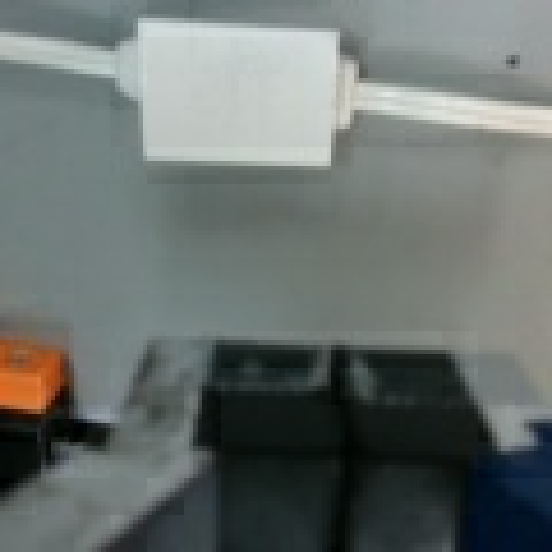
Which is nearer in depth, the spot at (80, 374) or the spot at (213, 112)?
Answer:
spot at (213, 112)
What's the distance to the spot at (29, 172) from the camera position? (Unit: millimetres) No need to be exact.
Answer:
200
Need depth of the spot at (407, 66) from the camera. (Unit: millimetres) No need to be exact.
Answer:
174
In the actual world, the spot at (287, 250) is how far from the spot at (190, 204)? (Unit: millimetres) No need to be exact.
Answer:
30
